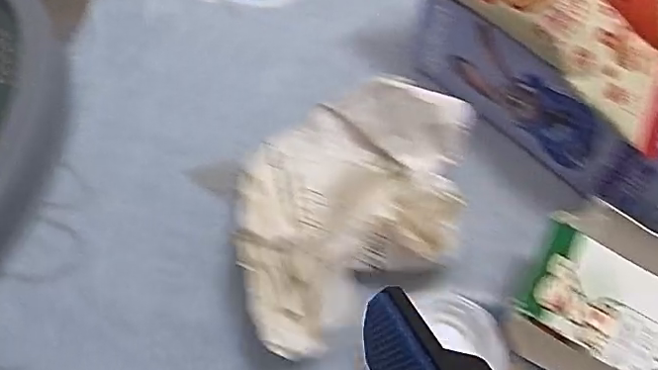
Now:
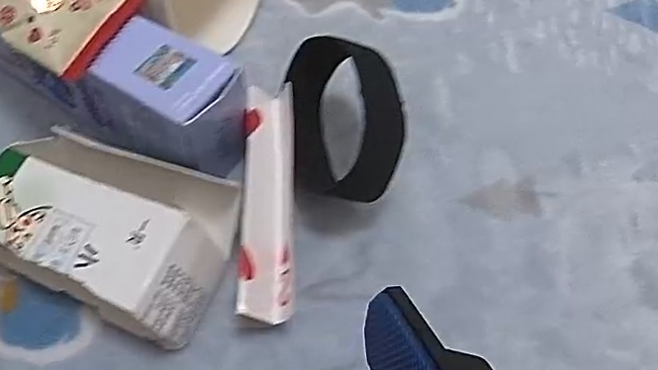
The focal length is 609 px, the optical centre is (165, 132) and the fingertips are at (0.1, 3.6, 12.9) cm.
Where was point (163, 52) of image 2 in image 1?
out of view
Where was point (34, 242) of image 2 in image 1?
[609, 343]
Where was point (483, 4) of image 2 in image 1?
out of view
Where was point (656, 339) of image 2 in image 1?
out of view
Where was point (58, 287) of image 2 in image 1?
out of view
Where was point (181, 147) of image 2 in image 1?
out of view
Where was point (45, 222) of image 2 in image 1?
[615, 318]
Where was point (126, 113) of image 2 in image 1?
out of view
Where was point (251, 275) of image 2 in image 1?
out of view
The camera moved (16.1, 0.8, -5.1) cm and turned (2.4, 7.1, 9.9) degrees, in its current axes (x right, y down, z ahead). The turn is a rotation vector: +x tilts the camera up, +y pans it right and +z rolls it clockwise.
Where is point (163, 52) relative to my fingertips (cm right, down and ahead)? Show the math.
Same point in image 1: out of view, so can't triangulate
Estimated depth ≈ 20.9 cm
Right of the camera = (x - centre x) * depth / focal length = (163 - 165) * 20.9 / 609 = -0.1 cm
Down from the camera = (y - centre y) * depth / focal length = (52 - 132) * 20.9 / 609 = -2.7 cm
Offset = (right, down, depth) - fingertips = (-0.1, -2.7, 20.9) - (0.1, 3.6, 12.9) = (-0.2, -6.3, 8.0) cm
Would the fingertips close on that exact spot? no
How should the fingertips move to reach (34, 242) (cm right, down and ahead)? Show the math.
Same point in image 1: (609, 343)
Lens distortion: too large to triangulate
Estimated depth ≈ 19.5 cm
Right of the camera = (x - centre x) * depth / focal length = (34 - 165) * 19.5 / 609 = -4.2 cm
Down from the camera = (y - centre y) * depth / focal length = (242 - 132) * 19.5 / 609 = 3.5 cm
Offset = (right, down, depth) - fingertips = (-4.2, 3.5, 19.5) - (0.1, 3.6, 12.9) = (-4.3, -0.1, 6.6) cm
Would the fingertips close on that exact spot? no
